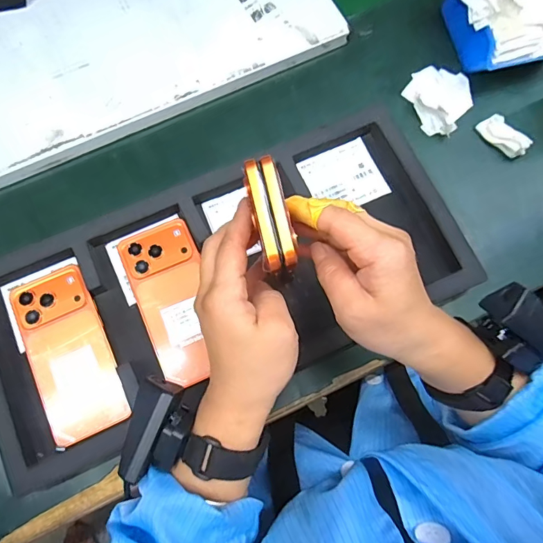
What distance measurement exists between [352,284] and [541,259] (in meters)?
0.299

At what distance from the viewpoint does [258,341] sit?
270 mm

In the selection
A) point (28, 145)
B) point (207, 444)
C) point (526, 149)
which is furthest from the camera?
point (526, 149)

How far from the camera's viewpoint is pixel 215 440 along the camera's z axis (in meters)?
0.279

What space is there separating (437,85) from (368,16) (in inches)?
5.09

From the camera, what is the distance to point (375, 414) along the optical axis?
0.478 meters

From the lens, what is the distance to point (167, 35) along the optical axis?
486 millimetres

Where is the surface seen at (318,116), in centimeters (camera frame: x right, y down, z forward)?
(5.3, -18.0, 48.7)

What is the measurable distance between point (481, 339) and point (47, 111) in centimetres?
48.8

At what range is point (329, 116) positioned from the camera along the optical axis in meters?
0.486

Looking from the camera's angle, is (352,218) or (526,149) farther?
(526,149)

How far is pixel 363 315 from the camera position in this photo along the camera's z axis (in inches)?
10.96

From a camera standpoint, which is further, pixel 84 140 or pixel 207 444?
pixel 84 140

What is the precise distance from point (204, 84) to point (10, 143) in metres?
0.226

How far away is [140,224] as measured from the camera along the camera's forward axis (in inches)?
16.66

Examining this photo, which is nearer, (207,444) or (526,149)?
(207,444)

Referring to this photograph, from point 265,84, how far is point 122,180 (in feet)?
0.662

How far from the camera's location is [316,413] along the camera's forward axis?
0.659 meters

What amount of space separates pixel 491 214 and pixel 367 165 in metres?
0.151

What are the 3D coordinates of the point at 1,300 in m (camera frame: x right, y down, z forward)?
(-0.276, 0.030, 0.399)

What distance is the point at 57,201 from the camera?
0.437 meters

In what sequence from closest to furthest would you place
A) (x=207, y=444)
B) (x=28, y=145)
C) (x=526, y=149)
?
(x=207, y=444) < (x=28, y=145) < (x=526, y=149)

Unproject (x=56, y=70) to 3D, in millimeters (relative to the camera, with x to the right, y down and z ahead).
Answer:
(-252, -234, 467)
